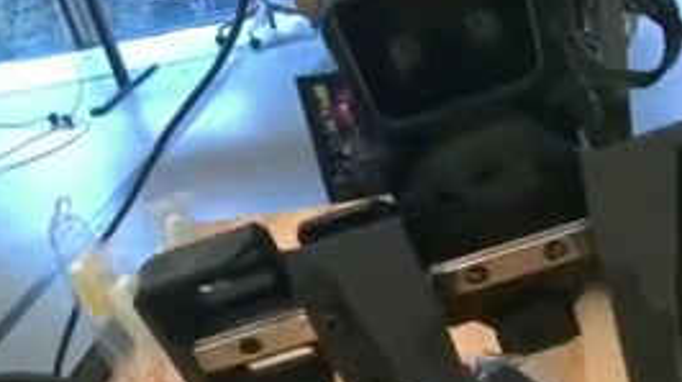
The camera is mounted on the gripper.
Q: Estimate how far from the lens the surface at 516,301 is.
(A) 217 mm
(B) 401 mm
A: (A) 217 mm
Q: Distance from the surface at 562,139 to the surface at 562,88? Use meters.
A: 0.013 m
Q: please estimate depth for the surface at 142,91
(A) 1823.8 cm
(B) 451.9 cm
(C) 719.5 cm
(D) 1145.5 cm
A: (B) 451.9 cm
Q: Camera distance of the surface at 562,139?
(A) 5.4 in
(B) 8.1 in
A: (B) 8.1 in
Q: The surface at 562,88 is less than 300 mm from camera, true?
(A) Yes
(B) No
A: (A) Yes
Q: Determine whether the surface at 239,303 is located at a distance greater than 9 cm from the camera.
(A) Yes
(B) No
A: (A) Yes
